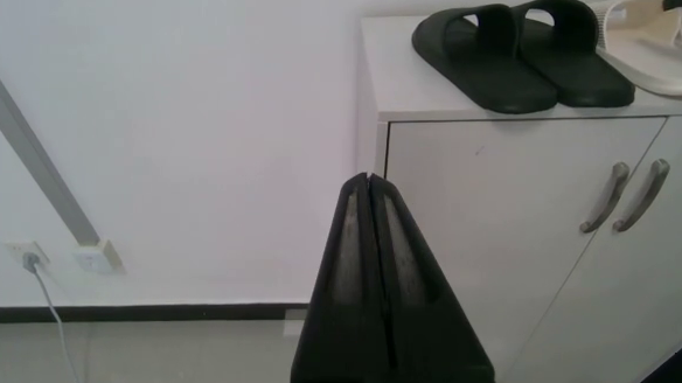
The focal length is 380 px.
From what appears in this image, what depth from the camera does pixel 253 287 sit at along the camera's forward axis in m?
0.743

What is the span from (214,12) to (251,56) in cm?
6.2

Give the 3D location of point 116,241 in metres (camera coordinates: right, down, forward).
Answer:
(-0.389, 0.086, 0.647)

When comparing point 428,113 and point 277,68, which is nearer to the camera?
point 428,113

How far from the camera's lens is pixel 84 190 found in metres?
0.577

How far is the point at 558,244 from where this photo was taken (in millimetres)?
354

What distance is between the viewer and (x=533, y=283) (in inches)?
15.48

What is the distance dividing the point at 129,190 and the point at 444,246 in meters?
0.484

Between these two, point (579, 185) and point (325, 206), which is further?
point (325, 206)

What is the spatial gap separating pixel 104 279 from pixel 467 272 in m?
0.677

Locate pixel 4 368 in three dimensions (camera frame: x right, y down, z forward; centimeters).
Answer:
(-67.0, 35.2, 72.9)

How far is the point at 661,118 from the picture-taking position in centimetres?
27.0

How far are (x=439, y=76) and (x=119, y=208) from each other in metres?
0.543

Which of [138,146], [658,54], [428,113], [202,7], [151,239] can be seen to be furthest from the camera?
[151,239]

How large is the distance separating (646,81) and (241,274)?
2.121 feet

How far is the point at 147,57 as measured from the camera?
1.502 feet

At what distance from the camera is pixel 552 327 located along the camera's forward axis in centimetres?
46.0

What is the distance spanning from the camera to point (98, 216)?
2.005ft

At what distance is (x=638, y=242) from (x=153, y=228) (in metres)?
0.657

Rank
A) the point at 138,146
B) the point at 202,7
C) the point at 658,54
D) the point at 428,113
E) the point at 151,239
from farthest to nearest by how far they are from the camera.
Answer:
the point at 151,239
the point at 138,146
the point at 202,7
the point at 658,54
the point at 428,113

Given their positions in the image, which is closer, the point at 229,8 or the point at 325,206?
the point at 229,8

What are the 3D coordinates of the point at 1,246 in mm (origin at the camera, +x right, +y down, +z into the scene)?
(-597, 98, 652)

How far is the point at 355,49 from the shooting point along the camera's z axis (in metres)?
0.459
